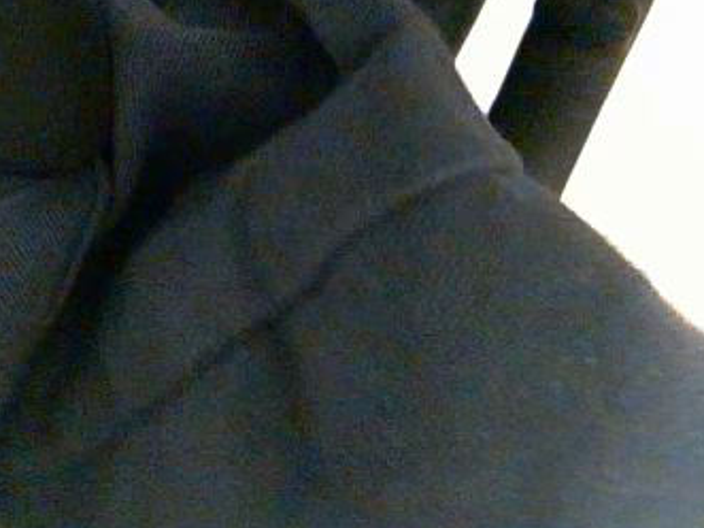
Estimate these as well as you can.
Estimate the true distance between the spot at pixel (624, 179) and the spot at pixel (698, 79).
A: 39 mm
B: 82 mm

B

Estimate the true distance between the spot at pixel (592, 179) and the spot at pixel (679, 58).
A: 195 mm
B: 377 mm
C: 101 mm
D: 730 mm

C

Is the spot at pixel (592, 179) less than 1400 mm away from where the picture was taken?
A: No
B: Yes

B

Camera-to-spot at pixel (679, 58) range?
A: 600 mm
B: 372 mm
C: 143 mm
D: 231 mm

A

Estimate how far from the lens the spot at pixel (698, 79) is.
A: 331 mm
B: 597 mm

B

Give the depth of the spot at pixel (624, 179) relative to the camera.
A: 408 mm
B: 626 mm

B

